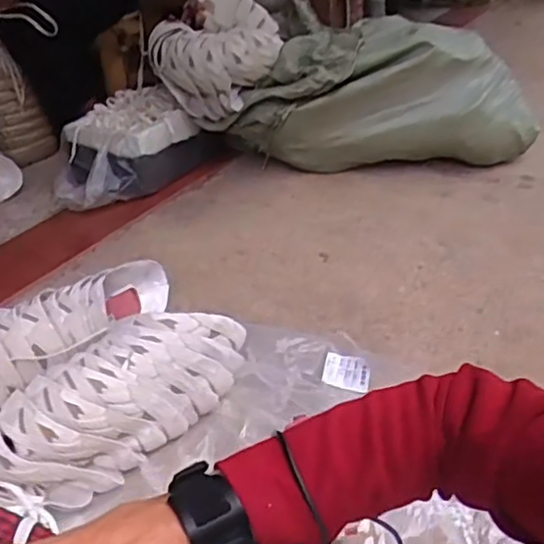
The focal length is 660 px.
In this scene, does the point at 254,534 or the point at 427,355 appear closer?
the point at 254,534

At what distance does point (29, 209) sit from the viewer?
5.315 ft

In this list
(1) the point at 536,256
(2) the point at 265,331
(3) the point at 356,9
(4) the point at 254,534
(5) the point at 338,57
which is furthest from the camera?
(3) the point at 356,9

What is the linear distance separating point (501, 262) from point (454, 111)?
1.493ft

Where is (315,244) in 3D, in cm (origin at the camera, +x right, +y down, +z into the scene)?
(9.7, -6.2, 151.1)

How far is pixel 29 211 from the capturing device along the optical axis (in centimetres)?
161.7

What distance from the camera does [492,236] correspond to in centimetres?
152.2

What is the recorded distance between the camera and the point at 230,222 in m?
1.611

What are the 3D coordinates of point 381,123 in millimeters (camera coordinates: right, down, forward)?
(277, -376, 1703)

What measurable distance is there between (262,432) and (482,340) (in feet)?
1.574

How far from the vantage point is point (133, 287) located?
121.3 cm

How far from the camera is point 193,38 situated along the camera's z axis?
5.249ft

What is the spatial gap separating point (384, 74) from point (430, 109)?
149 mm

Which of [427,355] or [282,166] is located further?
[282,166]

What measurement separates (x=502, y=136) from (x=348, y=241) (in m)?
0.596

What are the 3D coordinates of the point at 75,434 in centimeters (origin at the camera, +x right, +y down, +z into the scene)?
(-26.6, 22.1, 88.8)

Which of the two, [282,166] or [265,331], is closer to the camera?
[265,331]

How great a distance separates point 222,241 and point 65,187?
1.419 feet

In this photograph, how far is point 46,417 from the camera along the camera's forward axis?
88.5 cm

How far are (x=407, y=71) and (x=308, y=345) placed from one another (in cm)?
86.0

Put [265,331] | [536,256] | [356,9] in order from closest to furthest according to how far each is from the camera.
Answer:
[265,331], [536,256], [356,9]

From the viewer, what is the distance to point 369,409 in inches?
16.70

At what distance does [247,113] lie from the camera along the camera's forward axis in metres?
1.656
